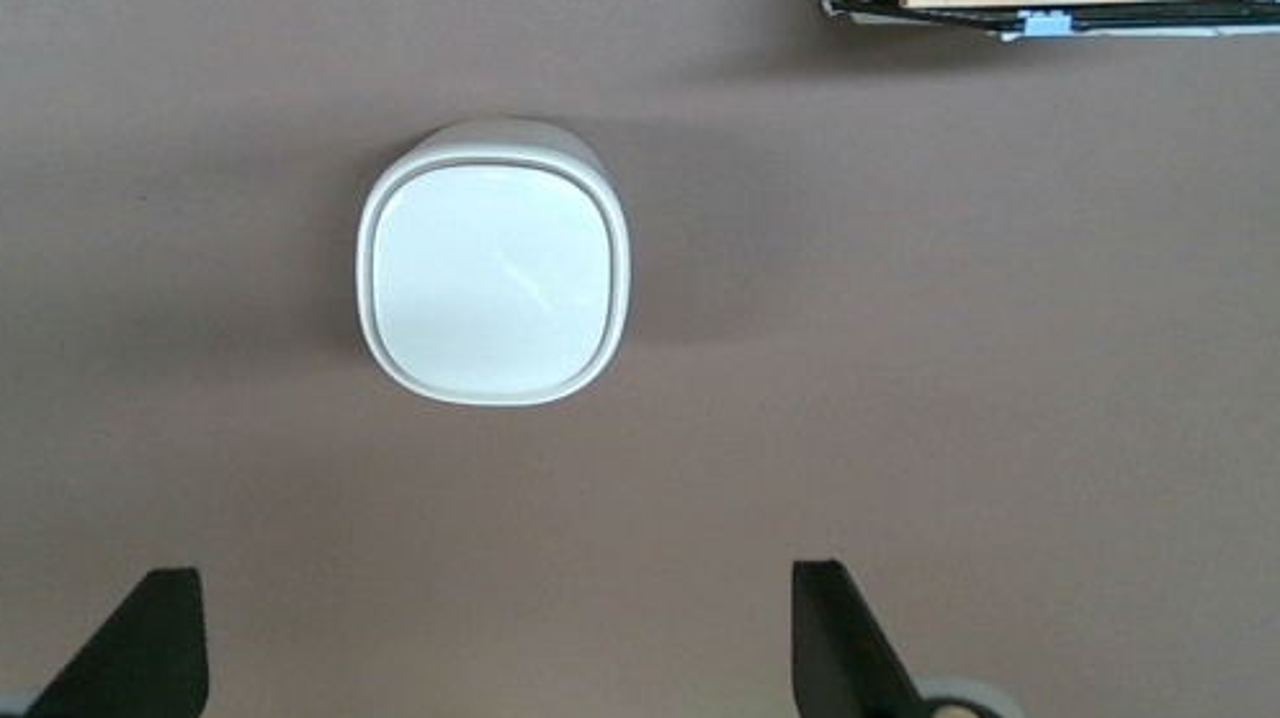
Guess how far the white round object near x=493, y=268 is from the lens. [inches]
19.0

